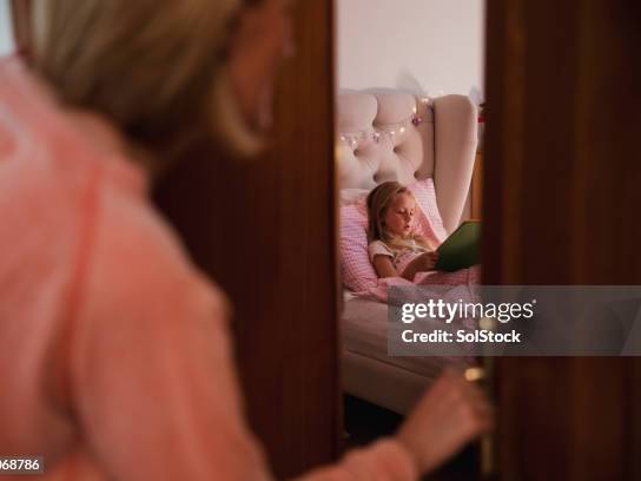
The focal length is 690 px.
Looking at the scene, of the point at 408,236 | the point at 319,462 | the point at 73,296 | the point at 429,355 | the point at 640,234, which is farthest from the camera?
the point at 408,236

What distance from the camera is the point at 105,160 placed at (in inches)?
20.5

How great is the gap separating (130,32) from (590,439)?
772mm

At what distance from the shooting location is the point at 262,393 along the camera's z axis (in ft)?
3.43

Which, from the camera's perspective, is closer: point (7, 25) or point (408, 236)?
point (7, 25)

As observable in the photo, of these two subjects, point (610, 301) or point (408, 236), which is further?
point (408, 236)

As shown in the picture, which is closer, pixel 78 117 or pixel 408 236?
pixel 78 117

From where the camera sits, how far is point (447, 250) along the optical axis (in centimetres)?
248

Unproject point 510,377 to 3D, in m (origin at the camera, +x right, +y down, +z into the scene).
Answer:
(0.25, 0.18, 0.92)

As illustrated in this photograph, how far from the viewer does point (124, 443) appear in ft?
1.67

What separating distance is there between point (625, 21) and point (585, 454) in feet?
1.87

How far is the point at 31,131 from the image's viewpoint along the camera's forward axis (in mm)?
523

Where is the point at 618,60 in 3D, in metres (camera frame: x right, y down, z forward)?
(0.38, -0.23, 0.87)

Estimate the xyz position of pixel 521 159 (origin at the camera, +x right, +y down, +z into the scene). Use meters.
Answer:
(0.26, -0.10, 0.89)

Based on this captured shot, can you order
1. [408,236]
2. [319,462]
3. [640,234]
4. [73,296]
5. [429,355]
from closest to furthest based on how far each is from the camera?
[73,296], [640,234], [319,462], [429,355], [408,236]

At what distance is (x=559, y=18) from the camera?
85 centimetres

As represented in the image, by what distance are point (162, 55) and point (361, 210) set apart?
2403 millimetres

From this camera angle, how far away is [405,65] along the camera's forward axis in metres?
3.50

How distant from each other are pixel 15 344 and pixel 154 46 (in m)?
0.25

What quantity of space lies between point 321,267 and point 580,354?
1.30 feet

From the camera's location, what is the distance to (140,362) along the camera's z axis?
49 centimetres

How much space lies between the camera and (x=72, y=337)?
1.59ft

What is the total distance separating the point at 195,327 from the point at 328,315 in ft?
1.97
